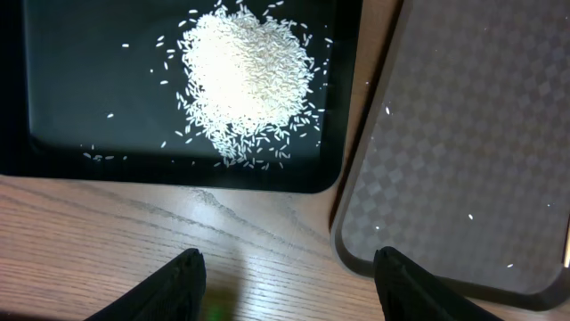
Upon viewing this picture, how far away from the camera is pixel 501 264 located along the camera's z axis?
31.9 cm

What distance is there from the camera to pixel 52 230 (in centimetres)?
25.8

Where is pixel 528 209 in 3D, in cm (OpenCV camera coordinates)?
(26.3, 5.3, 31.1)

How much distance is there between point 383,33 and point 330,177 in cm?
14.1

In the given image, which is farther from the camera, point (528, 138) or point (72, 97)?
point (528, 138)

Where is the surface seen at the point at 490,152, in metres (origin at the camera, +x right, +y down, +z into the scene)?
(0.208, -0.008, 0.293)

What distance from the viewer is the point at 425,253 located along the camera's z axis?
305 mm

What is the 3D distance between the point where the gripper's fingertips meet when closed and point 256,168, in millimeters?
176

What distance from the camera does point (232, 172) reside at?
262 mm

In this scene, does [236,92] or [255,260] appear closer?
[236,92]

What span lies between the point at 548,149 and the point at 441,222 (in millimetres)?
136

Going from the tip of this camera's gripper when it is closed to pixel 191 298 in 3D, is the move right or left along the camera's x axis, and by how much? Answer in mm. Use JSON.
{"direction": "left", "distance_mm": 27}

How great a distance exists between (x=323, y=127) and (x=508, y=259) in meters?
0.260

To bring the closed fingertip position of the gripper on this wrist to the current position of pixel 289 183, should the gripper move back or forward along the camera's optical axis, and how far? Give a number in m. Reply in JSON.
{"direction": "forward", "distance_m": 0.163}

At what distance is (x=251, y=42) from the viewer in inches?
9.72

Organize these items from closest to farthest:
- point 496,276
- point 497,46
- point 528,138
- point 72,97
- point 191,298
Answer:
point 191,298, point 72,97, point 497,46, point 528,138, point 496,276

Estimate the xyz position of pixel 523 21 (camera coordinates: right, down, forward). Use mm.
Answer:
(226, -133, 273)

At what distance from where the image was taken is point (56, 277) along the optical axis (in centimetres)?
26.7

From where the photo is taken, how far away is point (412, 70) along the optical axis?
269 mm

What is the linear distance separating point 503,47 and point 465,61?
0.135 ft

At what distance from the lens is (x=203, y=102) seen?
0.825ft

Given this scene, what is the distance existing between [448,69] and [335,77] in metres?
0.113

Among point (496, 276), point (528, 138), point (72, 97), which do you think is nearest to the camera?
point (72, 97)

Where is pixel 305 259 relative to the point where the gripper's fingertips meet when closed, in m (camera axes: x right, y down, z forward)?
(0.020, 0.066, 0.199)

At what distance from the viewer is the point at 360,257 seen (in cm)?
29.6

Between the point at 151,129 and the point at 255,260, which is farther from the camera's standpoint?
the point at 255,260

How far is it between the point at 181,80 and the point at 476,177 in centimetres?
30.3
